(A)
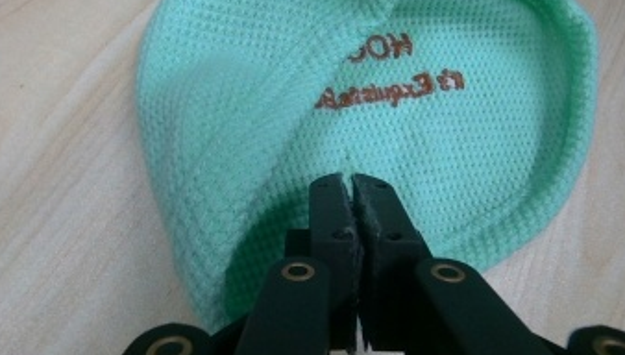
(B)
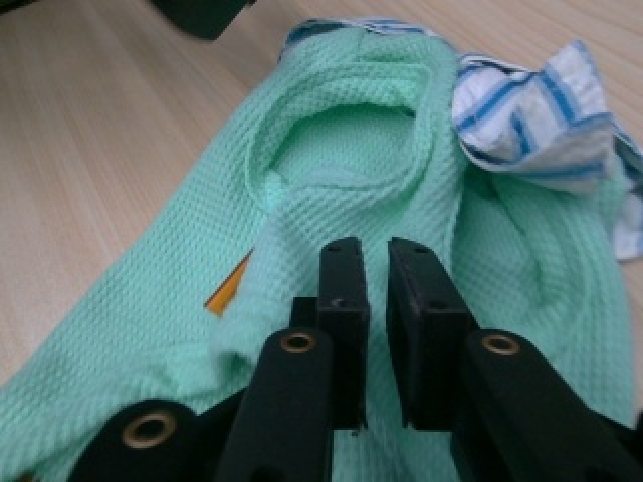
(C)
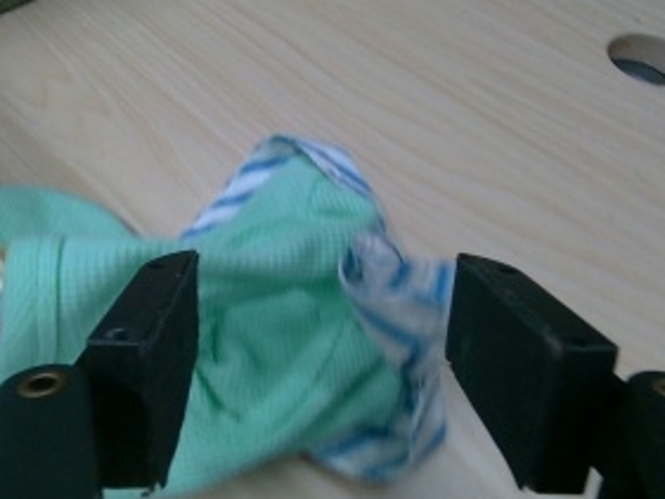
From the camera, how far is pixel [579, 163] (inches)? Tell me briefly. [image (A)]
The distance between the lens and pixel [579, 163] is 5.0in.
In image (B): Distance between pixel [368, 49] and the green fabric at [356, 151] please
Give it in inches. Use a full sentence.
The Euclidean distance from pixel [368, 49] to the green fabric at [356, 151] measures 1.4in.
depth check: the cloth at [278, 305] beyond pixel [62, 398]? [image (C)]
yes
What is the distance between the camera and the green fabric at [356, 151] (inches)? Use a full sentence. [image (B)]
The picture puts the green fabric at [356, 151] at a depth of 5.6in.
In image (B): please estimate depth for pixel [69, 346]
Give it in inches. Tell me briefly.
The picture puts pixel [69, 346] at a depth of 4.7in.
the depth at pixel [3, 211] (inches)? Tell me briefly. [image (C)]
The camera sees pixel [3, 211] at a depth of 7.8in.
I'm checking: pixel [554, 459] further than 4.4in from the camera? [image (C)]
no
